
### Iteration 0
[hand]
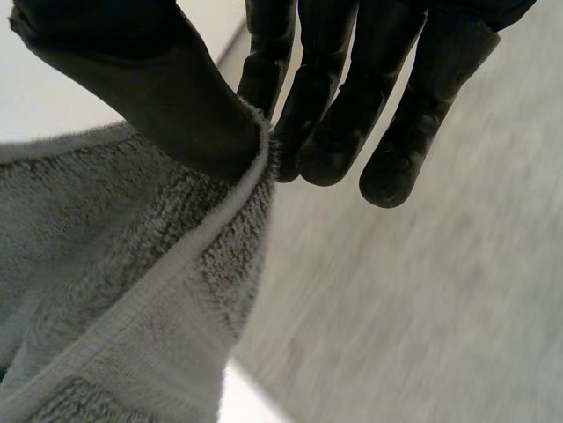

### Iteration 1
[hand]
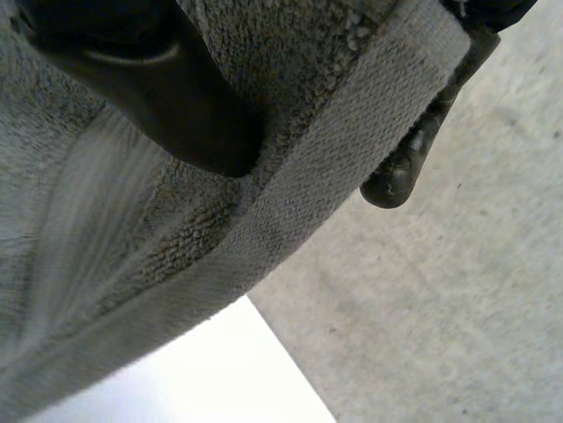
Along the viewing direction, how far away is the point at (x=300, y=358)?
Roughly 686 millimeters
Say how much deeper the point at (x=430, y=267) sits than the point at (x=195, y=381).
Roughly 106 millimeters
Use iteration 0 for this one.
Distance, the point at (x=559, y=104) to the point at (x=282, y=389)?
Roughly 676 millimeters
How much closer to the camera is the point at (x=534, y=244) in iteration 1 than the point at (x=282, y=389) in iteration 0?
103 millimeters
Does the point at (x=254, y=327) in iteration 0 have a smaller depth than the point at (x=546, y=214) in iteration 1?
Nope
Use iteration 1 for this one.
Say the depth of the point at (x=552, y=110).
Roughly 524 millimeters
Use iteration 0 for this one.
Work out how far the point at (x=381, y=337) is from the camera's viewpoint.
Roughly 586 millimeters
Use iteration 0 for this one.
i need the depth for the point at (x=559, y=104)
Roughly 553 millimeters
